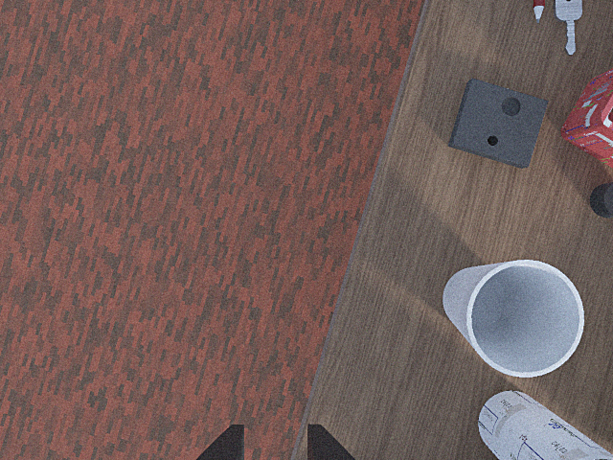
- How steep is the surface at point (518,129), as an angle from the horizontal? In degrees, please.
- 0 degrees
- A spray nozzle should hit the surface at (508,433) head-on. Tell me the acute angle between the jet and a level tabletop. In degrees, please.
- 0 degrees
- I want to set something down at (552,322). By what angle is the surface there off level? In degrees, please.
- 83 degrees
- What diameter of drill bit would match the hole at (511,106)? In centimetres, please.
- 1.5 cm
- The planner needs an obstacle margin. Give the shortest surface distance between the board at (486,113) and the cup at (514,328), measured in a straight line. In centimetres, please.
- 8.5 cm
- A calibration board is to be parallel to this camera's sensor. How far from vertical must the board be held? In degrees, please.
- 89 degrees
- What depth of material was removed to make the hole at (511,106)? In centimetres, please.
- 0.4 cm
